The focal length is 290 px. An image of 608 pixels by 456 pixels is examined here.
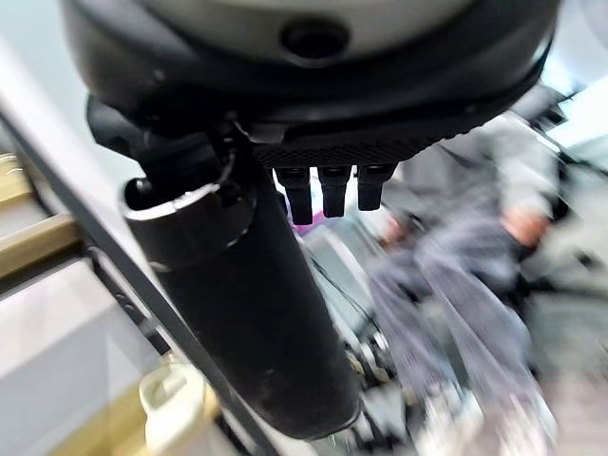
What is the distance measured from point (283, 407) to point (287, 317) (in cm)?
3.6

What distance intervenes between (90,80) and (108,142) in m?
0.012

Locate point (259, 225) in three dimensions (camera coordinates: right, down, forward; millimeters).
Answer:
(-10, -2, 66)

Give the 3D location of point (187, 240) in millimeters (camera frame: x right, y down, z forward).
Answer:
(-25, 1, 61)

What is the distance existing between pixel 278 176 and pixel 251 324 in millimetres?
49

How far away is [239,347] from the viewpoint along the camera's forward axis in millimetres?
78

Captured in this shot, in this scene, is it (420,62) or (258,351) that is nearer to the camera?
(420,62)

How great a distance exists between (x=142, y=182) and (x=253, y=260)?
2.9 centimetres

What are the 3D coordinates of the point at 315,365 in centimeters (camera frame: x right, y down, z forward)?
(0.4, 4.0, 8.8)

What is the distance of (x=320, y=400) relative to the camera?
0.094m

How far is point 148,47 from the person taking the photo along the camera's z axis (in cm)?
4.5

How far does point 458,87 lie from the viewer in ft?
0.175

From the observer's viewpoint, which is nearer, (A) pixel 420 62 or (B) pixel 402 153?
(A) pixel 420 62

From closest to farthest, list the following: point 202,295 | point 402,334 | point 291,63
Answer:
point 291,63 → point 202,295 → point 402,334

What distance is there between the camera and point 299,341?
0.268 ft

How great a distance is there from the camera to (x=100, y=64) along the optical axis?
0.158 ft

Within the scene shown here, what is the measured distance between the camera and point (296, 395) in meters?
0.091

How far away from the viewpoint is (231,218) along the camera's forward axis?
0.203 feet

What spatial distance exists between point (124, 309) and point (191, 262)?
71.9cm

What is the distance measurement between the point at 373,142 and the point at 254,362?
0.067m

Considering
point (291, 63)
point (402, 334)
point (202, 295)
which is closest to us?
point (291, 63)

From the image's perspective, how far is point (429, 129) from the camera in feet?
0.202
